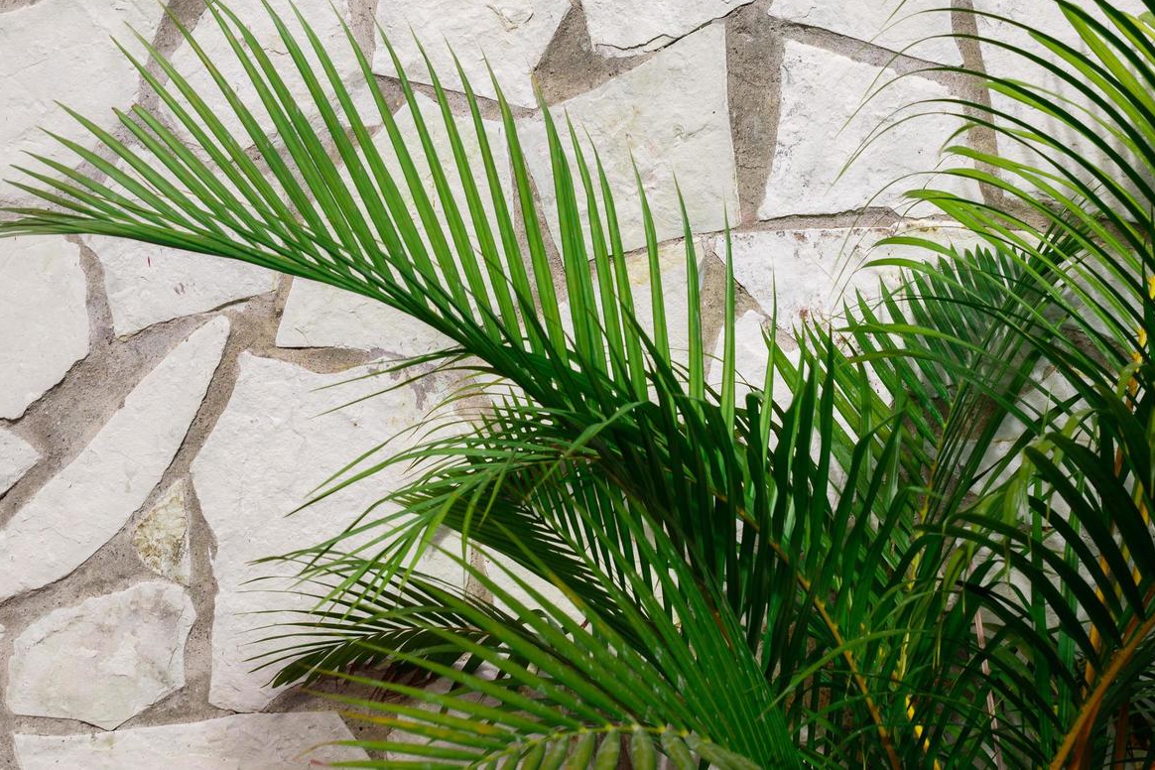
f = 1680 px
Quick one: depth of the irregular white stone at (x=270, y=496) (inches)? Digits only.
76.9

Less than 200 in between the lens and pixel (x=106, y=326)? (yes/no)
yes

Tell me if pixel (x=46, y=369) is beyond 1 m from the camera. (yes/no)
yes

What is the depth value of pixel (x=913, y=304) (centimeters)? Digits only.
176.1

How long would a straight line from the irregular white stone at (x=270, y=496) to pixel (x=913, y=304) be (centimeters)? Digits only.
77.1

